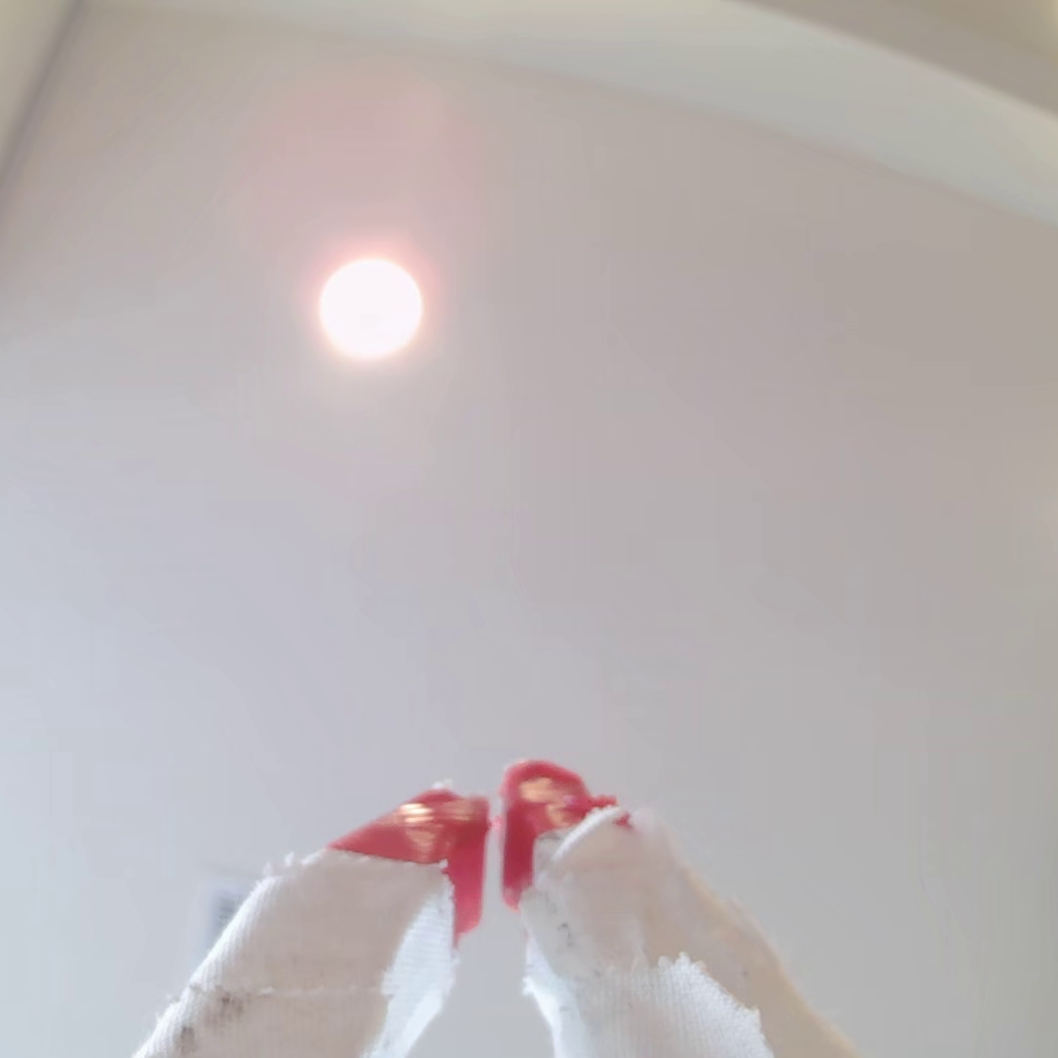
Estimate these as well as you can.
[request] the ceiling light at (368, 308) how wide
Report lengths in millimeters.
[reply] About 68 millimeters.
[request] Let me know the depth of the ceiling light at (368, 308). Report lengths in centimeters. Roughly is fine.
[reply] About 77 centimeters.
